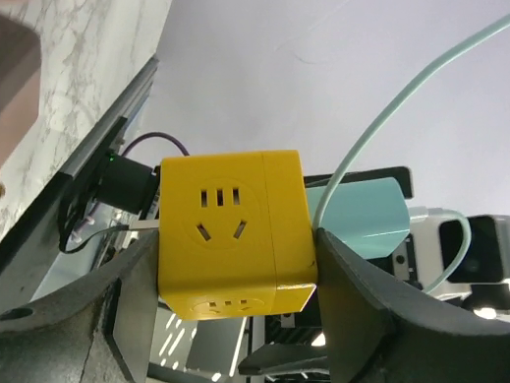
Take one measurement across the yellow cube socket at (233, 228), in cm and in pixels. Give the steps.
Real size: about 6.6 cm
Opposite edges: (228, 154), (240, 315)
Apparent size = sqrt((240 - 228)^2 + (315 - 154)^2) = 161 px
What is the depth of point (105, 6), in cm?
27.8
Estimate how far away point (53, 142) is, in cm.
28.4
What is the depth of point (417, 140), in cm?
76.0
